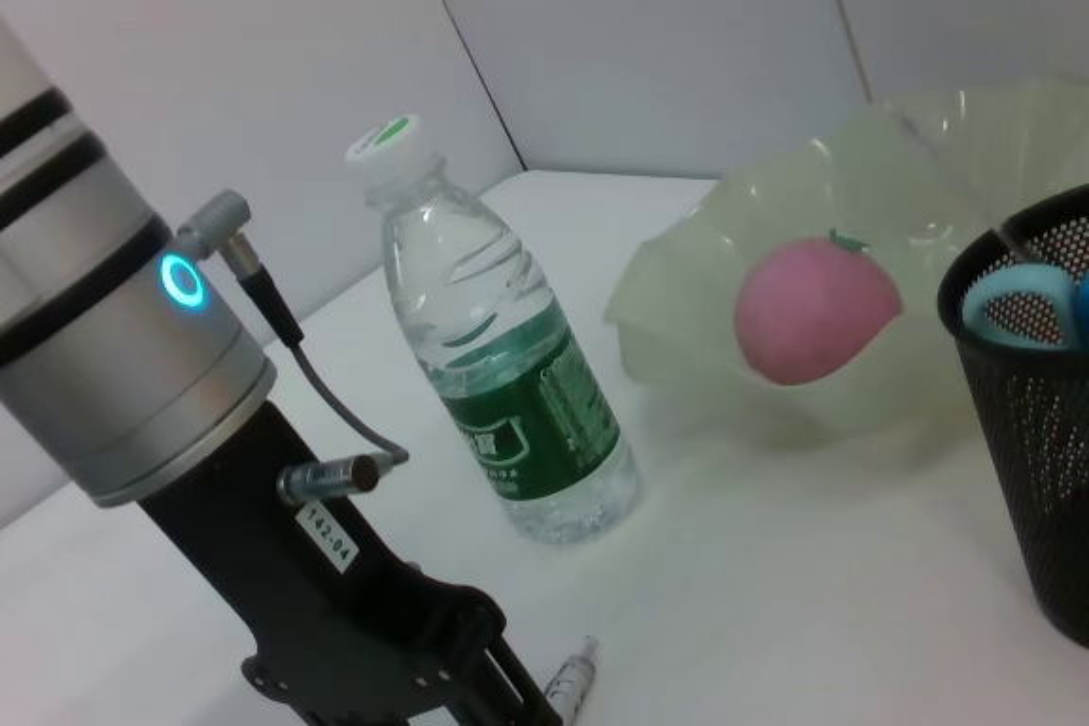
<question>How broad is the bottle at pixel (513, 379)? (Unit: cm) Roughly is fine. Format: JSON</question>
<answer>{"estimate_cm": 6}</answer>
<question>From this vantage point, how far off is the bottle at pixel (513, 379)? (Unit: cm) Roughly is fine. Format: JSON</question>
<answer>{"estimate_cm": 43}</answer>
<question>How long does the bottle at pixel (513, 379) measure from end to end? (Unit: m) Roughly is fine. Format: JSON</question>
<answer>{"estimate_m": 0.18}</answer>
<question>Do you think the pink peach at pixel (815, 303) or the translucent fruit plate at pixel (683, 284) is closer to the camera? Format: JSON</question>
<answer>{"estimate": "pink peach"}</answer>
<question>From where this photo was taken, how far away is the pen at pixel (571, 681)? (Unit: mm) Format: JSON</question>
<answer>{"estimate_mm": 403}</answer>
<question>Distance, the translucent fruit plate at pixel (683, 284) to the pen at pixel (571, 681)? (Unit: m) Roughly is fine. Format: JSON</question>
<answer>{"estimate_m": 0.22}</answer>
